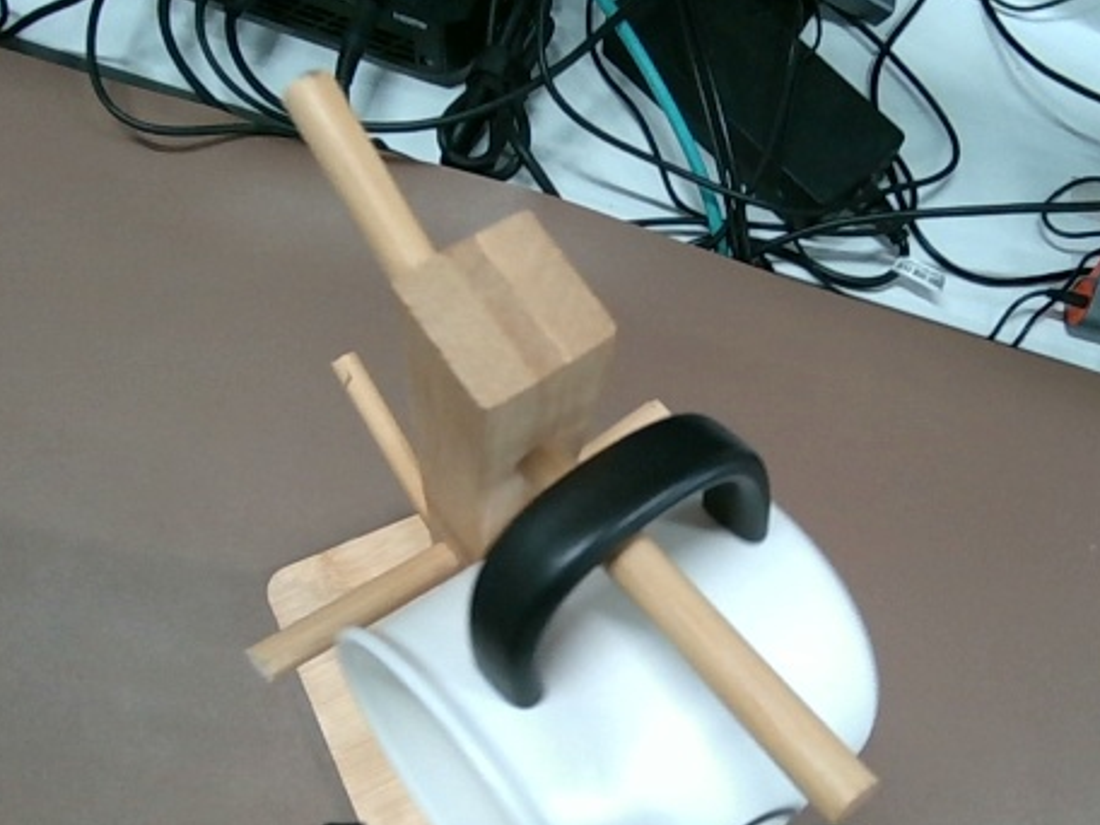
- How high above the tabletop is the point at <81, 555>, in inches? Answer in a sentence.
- Its height is 0.0 inches.
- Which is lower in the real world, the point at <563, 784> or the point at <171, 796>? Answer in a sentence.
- It's the point at <171, 796>.
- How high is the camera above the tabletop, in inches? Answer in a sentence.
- It's 18.4 inches up.
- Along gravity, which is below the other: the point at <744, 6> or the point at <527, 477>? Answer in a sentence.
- The point at <744, 6> is lower.
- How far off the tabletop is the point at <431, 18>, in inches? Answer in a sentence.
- It's 1.5 inches up.
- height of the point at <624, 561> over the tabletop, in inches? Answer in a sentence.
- It's 12.7 inches up.
